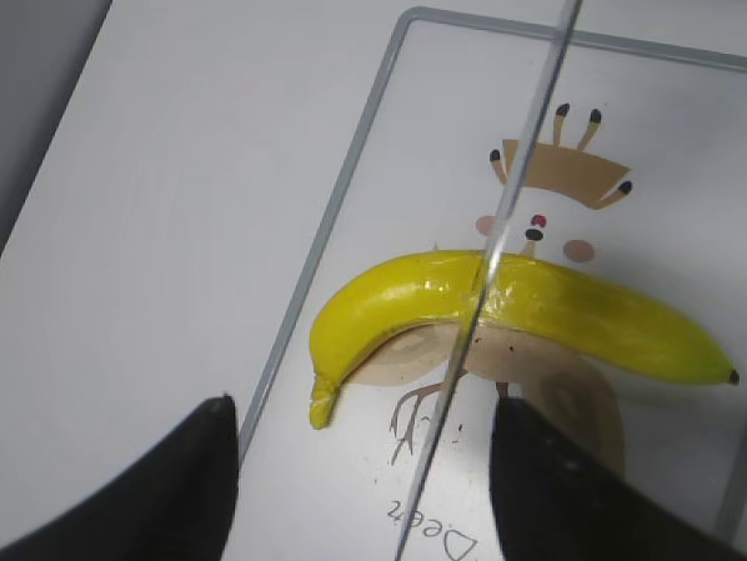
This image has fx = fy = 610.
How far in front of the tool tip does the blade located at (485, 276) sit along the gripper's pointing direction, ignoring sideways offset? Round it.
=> Approx. 15 centimetres.
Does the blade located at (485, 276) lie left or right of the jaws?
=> Right.
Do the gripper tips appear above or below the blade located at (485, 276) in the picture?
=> Below.
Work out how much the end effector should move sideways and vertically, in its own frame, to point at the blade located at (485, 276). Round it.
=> 6 centimetres to the right, then 2 centimetres down.
